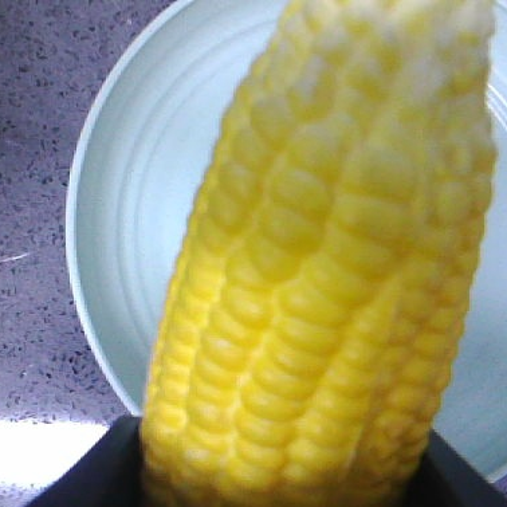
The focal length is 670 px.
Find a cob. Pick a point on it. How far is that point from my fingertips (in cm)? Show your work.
Where the fingertips would meet: pixel (275, 469), depth ≈ 12.0 cm
Cob: pixel (314, 322), depth ≈ 8.4 cm
Forward = object depth − fingertip depth = 8.4 − 12.0 = -3.6 cm
Right of the fingertips ≈ 0.5 cm
Down from the fingertips ≈ -2.8 cm
Straight-line distance = √(forward² + right² + down²) = √((-3.6)² + 0.5² + (-2.8)²) = 4.6 cm
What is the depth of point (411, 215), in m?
0.079
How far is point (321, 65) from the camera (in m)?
0.078
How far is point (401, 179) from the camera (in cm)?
7.8
